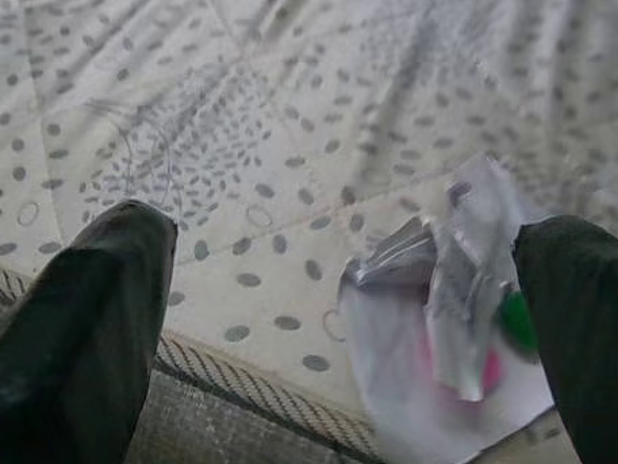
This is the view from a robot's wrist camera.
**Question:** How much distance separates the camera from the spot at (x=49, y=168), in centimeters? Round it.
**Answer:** The spot at (x=49, y=168) sits about 24 cm away.

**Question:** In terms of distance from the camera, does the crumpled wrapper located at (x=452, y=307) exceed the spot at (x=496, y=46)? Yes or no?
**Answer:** No

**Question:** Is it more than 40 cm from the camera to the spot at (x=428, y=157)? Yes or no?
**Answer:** No

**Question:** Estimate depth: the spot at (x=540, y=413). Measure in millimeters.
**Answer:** 173 mm, roughly.

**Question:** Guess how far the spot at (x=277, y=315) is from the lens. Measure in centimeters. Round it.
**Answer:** Roughly 19 cm.

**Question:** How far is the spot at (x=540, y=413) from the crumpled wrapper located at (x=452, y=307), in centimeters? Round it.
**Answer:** Roughly 5 cm.

